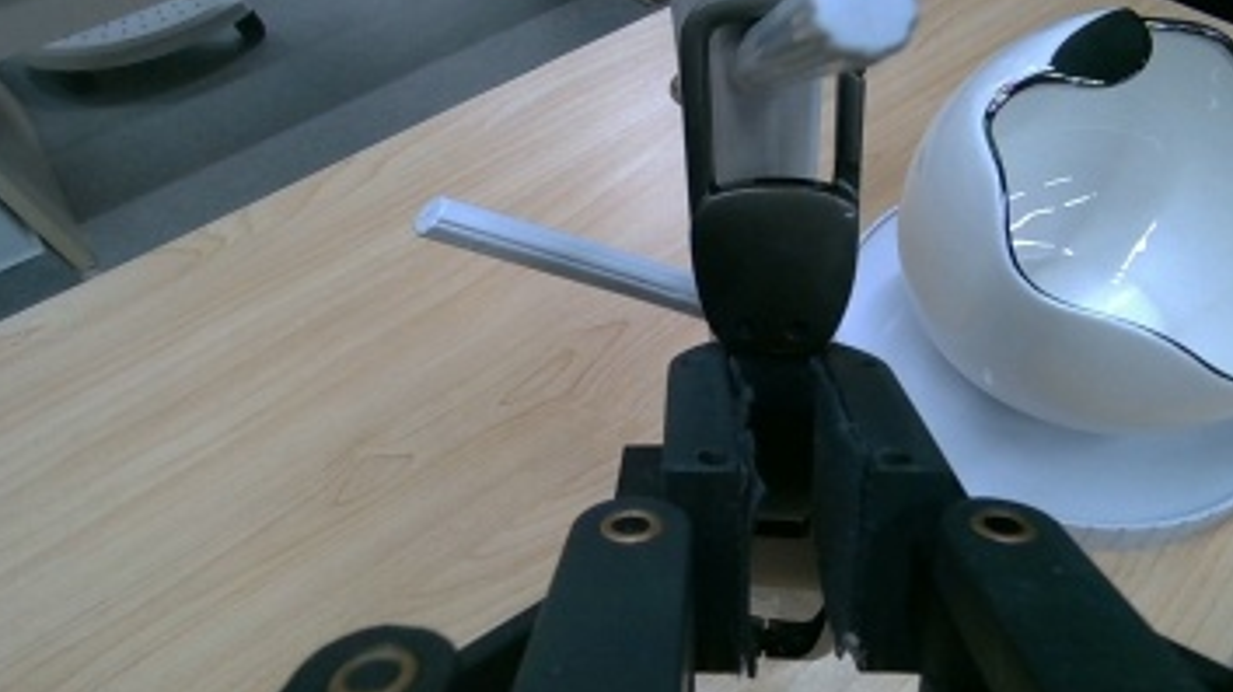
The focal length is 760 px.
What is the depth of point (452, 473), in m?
0.277
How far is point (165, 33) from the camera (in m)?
1.404
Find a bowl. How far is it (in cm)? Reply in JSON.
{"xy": [1133, 197], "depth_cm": 27.3}
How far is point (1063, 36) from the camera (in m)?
0.216
